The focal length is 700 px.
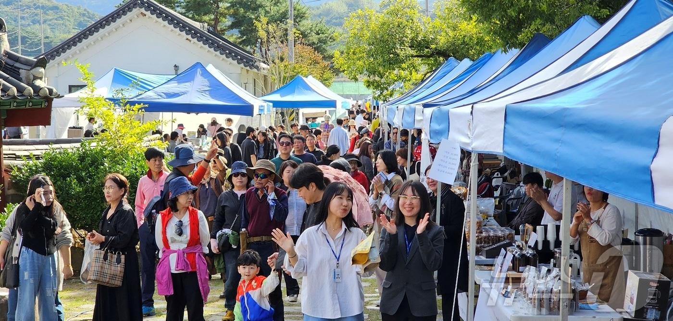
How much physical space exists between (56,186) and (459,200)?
6.06 meters

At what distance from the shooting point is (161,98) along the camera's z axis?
15453mm

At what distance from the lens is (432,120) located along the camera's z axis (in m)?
7.07

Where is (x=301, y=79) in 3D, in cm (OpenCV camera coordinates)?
(-124, -284, 2483)

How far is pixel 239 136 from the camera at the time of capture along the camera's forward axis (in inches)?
714

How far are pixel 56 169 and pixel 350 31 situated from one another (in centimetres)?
1431

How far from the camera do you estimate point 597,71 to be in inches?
176

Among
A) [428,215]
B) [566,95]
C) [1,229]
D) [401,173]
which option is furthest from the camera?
[401,173]

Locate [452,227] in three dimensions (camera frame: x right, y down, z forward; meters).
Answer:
(1.11, 0.64, 6.75)

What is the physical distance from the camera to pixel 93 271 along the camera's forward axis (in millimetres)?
6488

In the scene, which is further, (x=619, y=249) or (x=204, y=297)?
(x=204, y=297)

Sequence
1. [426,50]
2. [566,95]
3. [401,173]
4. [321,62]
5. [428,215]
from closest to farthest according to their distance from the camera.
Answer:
1. [566,95]
2. [428,215]
3. [401,173]
4. [426,50]
5. [321,62]

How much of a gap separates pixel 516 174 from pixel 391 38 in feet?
24.5

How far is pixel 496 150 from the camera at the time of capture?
446 centimetres

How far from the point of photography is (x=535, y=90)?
513 centimetres

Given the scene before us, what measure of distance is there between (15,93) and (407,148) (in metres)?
6.22

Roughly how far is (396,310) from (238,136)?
13.5 meters

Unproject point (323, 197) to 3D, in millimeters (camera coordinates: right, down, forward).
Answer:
(-94, 261, 5031)

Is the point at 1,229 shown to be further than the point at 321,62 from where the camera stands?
No

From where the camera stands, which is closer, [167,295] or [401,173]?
[167,295]

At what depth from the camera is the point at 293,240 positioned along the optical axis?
297 inches

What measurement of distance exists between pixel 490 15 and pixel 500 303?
535cm

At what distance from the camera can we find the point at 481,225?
306 inches
